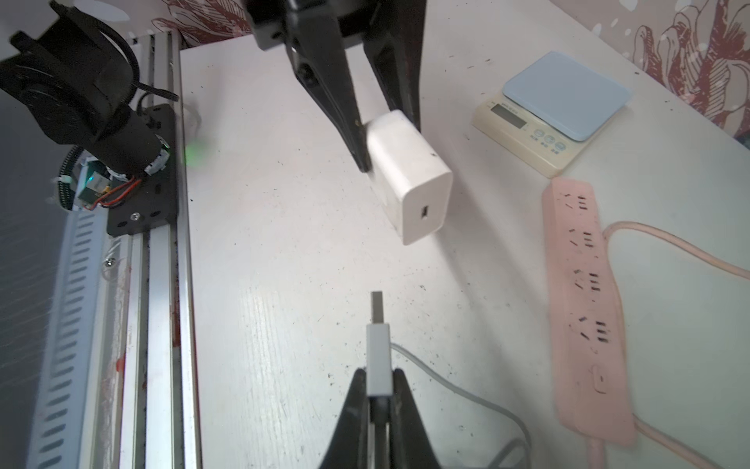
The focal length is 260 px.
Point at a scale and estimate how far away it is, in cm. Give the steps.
Location: (553, 108)
Opposite edges: (516, 75), (589, 142)
Size in pixels = √((589 − 516)² + (142 − 75)²) = 99 px
Actual size ≈ 12.8 cm
Depth = focal length × actual size ÷ size in pixels = 260 × 12.8 ÷ 99 = 33.6 cm
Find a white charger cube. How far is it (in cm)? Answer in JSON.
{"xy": [410, 174], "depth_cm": 13.5}
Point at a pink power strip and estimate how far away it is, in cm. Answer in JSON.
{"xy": [592, 398], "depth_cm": 20.4}
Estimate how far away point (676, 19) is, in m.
0.410
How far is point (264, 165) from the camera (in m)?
0.348
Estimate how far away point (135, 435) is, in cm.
22.3
